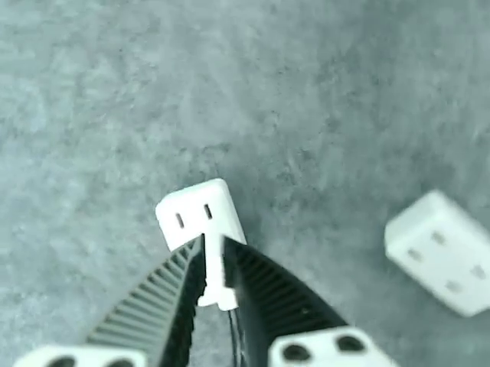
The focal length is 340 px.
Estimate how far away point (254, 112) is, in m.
0.160
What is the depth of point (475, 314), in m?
0.164
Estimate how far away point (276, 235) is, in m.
0.162
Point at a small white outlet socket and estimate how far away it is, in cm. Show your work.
Pixel: (200, 218)
Edge pixels: (187, 187), (229, 309)
Size in the image = sqrt((229 - 187)**2 + (309 - 187)**2) = 129 px
Physical size ~ 5.6 cm
Depth = focal length * physical size / size in the image = 340 * 5.6 / 129 = 14.8 cm
